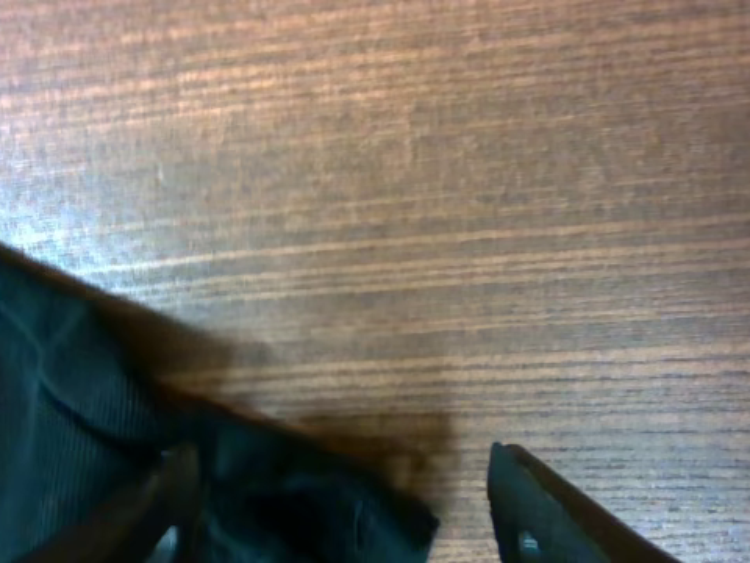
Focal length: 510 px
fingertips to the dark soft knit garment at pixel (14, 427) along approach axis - 0.020 m
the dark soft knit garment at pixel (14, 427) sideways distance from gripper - 0.080 m left
